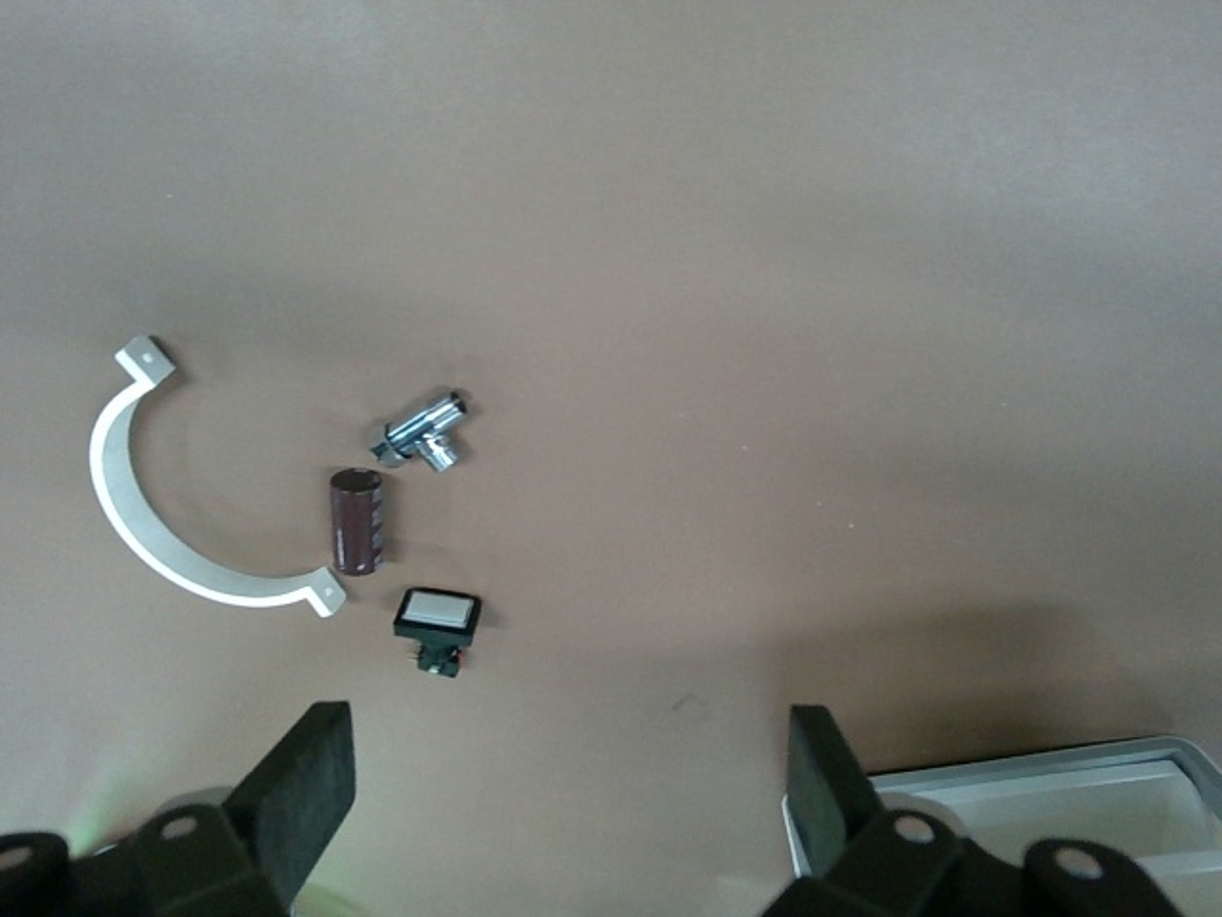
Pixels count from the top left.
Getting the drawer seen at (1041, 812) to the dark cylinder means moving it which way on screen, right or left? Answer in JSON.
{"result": "left"}
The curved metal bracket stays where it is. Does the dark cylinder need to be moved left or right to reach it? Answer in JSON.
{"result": "left"}
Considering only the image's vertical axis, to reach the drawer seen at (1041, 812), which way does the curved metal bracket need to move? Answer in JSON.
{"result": "down"}
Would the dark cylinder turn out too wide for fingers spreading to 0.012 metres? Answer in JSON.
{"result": true}
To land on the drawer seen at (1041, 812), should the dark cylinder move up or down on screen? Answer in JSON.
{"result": "down"}
